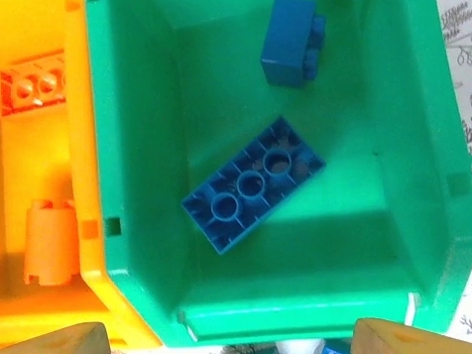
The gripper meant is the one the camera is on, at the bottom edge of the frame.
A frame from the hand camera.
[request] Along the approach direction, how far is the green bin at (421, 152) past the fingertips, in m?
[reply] 0.049 m
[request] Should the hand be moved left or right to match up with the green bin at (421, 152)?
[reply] Right
